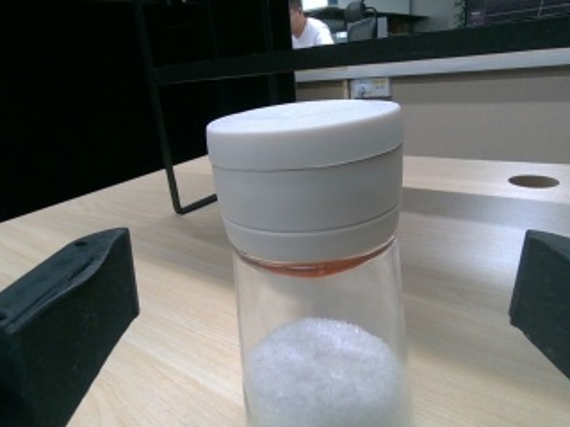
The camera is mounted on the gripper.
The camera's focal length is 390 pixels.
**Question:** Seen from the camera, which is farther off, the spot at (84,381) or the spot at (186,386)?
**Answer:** spot at (186,386)

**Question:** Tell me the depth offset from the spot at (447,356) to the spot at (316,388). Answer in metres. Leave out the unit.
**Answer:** -0.102

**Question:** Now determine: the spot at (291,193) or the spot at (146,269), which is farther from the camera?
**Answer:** spot at (146,269)

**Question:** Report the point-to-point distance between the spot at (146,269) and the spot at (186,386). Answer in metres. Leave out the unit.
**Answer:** 0.148

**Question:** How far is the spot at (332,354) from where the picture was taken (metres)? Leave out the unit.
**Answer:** 0.114

